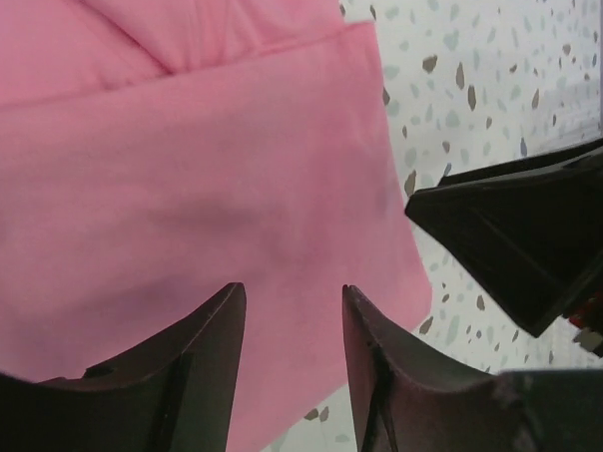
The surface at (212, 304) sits 11.9 cm from the camera.
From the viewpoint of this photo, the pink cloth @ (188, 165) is 18.1 cm away.
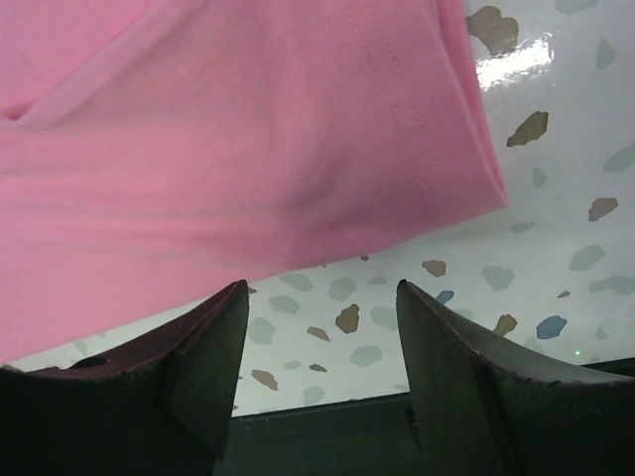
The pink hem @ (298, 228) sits 17.1 cm from the camera.
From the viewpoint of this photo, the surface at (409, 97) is 13.4 cm away.
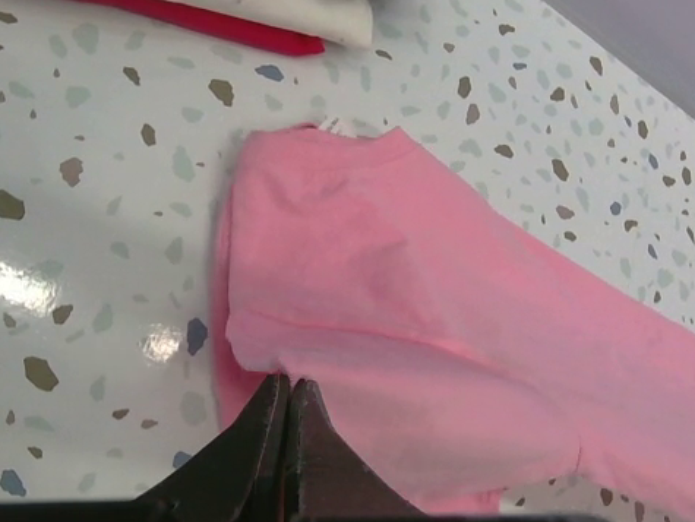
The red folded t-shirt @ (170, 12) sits 35.1 cm from the camera.
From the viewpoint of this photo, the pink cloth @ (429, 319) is 35.8 cm away.
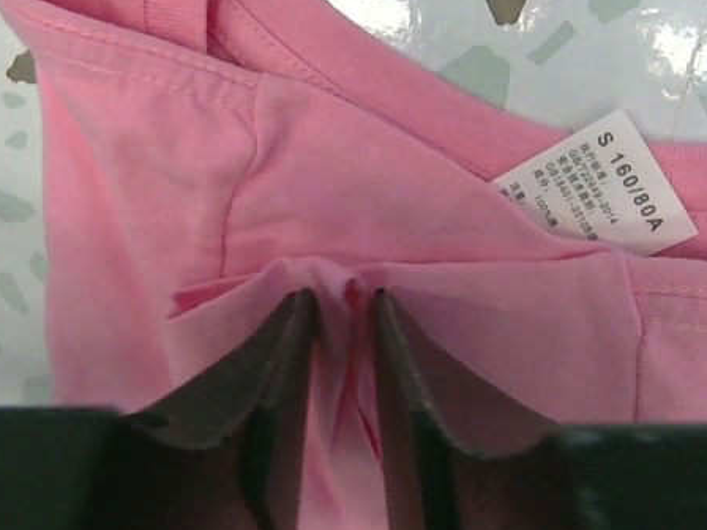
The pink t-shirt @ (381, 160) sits 14.0 cm from the camera.
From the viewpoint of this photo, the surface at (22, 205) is 18.7 cm away.
